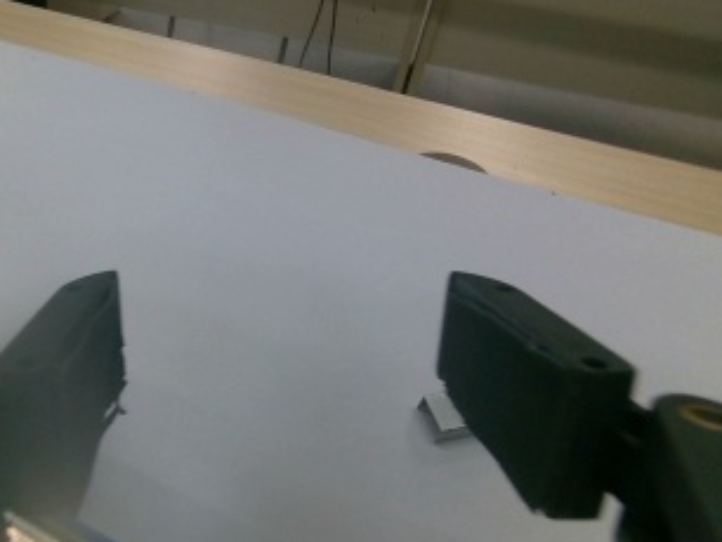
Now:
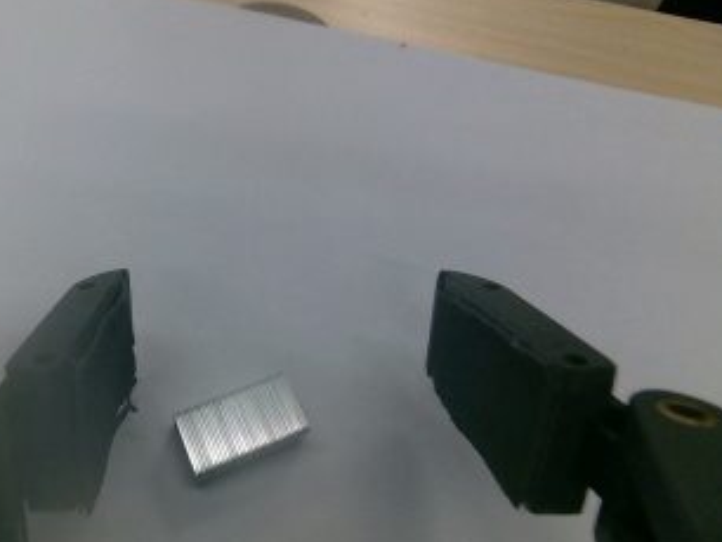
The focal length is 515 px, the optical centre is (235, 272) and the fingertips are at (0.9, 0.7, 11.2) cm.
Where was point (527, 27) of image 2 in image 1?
[651, 186]
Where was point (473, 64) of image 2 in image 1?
[607, 211]
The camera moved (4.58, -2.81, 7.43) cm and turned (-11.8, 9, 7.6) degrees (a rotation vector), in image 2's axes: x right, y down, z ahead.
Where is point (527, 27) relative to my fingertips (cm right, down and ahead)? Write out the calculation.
Same point in image 1: (651, 186)
Lens distortion: small
Corrected for the turn = (651, 186) rotated by (11.8, -9, -7.6) degrees = (532, 39)
Shift in y = 39 - 27 = 12 px
Pixels from centre = 39 - 272 = -233 px
Depth = (focal length × move down - pixels from centre × move ahead) / shift = (515 × (-2.81) - (-233) × 7.43) / 12 = (-1447.15 - (-1731.19)) / 12 = 284.04 / 12 = 23.7 cm
Right of the camera ≈ 13.6 cm
Down from the camera ≈ -11.5 cm
From the fingertips = (right, down, depth) - fingertips = (13.6, -11.5, 23.7) - (0.9, 0.7, 11.2) = (12.7, -12.2, 12.5) cm
Between the fingers? no
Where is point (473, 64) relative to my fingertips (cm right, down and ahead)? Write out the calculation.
Same point in image 1: (607, 211)
Lens distortion: small, but the parallax is too slight for a reliable depth
Depth ≈ 17.5 cm
Right of the camera = (x - centre x) × depth / focal length = (473 - 235) × 17.5 / 515 = 8.1 cm
Down from the camera = (y - centre y) × depth / focal length = (64 - 272) × 17.5 / 515 = -7.1 cm
From the fingertips = (right, down, depth) - fingertips = (8.1, -7.1, 17.5) - (0.9, 0.7, 11.2) = (7.2, -7.8, 6.3) cm
Between the fingers? no
